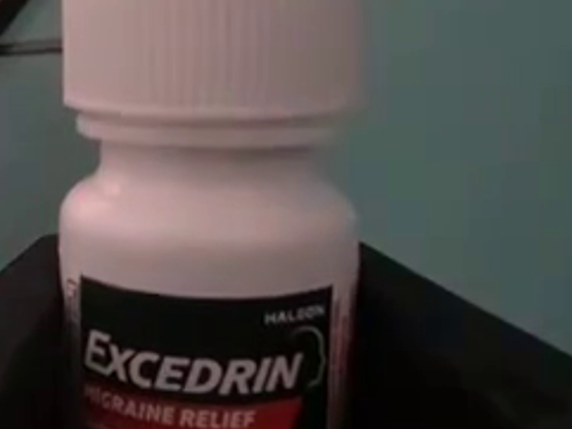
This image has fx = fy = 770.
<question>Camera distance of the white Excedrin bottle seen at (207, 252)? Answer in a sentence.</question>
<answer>It's roughly 73 mm from the lens.</answer>
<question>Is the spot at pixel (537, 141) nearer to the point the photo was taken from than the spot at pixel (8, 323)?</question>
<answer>Nope</answer>
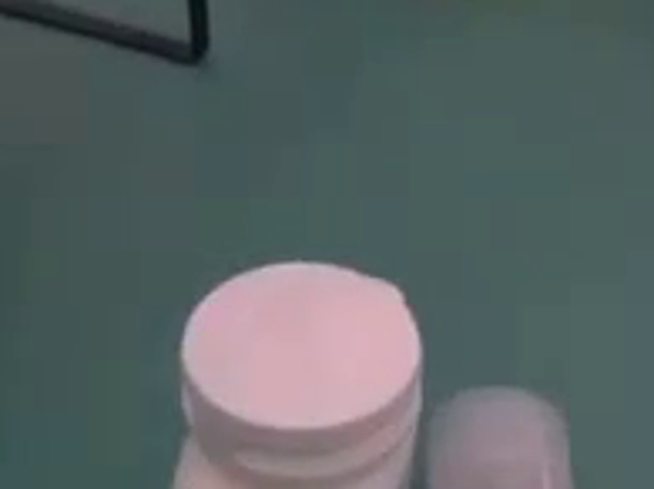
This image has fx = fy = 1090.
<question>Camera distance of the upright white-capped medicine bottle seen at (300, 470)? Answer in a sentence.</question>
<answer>It's roughly 166 mm from the lens.</answer>
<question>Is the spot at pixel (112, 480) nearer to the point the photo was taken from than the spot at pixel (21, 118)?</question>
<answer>Yep</answer>
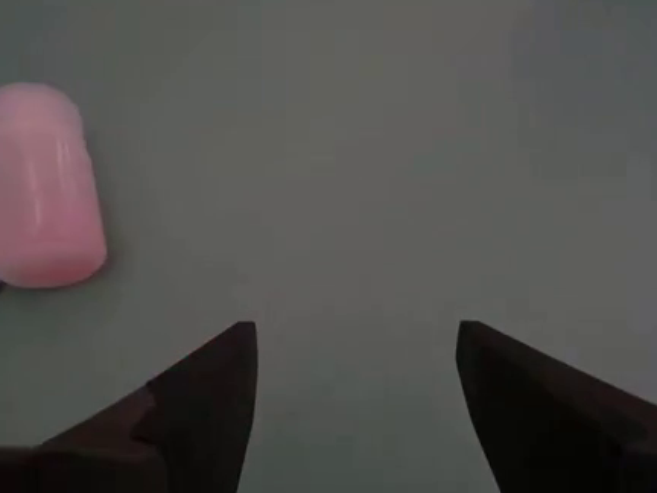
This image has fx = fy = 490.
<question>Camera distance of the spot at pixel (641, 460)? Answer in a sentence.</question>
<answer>It's roughly 55 mm from the lens.</answer>
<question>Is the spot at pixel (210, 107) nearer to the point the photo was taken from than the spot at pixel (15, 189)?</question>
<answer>Nope</answer>
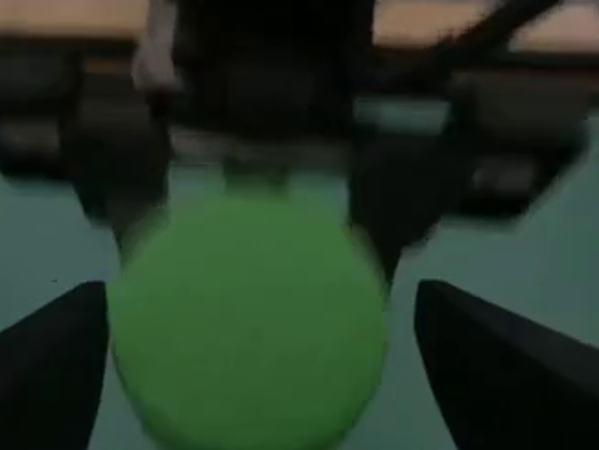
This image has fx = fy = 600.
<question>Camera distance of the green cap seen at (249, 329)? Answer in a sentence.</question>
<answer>It's roughly 91 mm from the lens.</answer>
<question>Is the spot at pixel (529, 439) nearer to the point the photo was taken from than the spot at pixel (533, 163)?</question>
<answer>Yep</answer>
